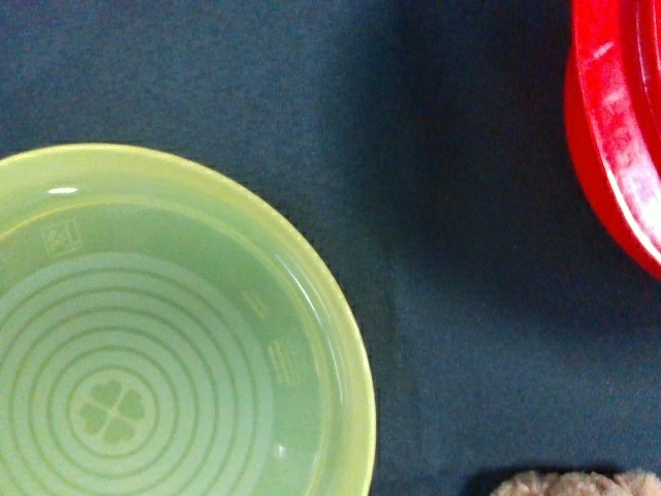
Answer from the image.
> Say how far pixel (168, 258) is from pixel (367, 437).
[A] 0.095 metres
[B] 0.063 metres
[A]
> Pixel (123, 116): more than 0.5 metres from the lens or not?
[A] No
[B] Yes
[A]
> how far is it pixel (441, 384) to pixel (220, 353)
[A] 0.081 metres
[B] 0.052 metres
[A]
